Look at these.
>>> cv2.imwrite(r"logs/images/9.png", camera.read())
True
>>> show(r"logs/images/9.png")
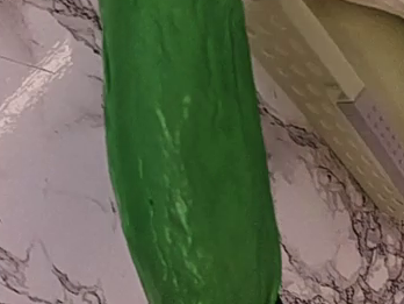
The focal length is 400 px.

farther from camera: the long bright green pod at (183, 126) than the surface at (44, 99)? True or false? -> False.
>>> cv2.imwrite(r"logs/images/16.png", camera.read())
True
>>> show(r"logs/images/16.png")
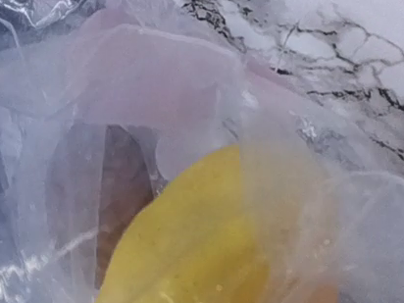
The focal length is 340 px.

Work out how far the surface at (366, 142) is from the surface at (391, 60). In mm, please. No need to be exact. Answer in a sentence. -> The surface at (366, 142) and the surface at (391, 60) are 29 mm apart.
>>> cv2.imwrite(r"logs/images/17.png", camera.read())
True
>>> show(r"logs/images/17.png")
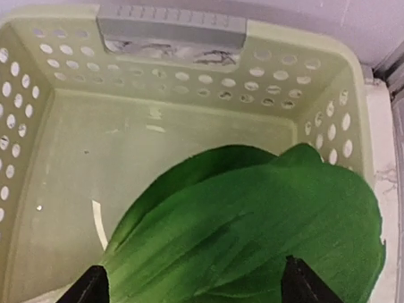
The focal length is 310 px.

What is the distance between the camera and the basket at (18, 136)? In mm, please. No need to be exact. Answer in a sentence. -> In this image, the depth of the basket at (18, 136) is roughly 179 mm.
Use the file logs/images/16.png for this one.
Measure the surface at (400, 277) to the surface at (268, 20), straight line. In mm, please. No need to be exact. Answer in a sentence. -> As the crow flies, the surface at (400, 277) to the surface at (268, 20) is 108 mm.
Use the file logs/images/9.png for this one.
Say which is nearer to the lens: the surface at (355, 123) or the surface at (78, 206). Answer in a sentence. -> Between the surface at (355, 123) and the surface at (78, 206), the lens is nearest to the surface at (355, 123).
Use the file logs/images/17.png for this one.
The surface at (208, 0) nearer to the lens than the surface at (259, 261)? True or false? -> False.
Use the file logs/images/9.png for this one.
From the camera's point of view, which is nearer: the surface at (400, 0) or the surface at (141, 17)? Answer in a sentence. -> Of the surface at (400, 0) and the surface at (141, 17), nearest the camera position is the surface at (141, 17).
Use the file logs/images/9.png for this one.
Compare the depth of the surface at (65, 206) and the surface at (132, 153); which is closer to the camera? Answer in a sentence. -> The nearer to the camera, of the surface at (65, 206) and the surface at (132, 153), is the surface at (132, 153).
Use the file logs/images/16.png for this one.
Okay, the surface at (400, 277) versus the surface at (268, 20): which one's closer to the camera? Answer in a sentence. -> In the depth comparison of the surface at (400, 277) and the surface at (268, 20), the closer one is the surface at (400, 277).
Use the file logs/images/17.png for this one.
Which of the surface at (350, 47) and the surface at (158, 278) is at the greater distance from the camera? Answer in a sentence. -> Of the surface at (350, 47) and the surface at (158, 278), the more distant from the viewpoint is the surface at (350, 47).
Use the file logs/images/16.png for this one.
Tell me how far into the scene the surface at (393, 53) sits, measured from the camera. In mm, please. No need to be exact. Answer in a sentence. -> Looking through the camera, the surface at (393, 53) is about 97 mm away.
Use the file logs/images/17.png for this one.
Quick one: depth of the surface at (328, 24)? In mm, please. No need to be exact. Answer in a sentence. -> The image puts the surface at (328, 24) at a depth of 221 mm.
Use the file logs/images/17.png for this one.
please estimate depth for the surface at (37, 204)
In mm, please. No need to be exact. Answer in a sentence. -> As far as I can tell, the surface at (37, 204) is 192 mm from the camera.
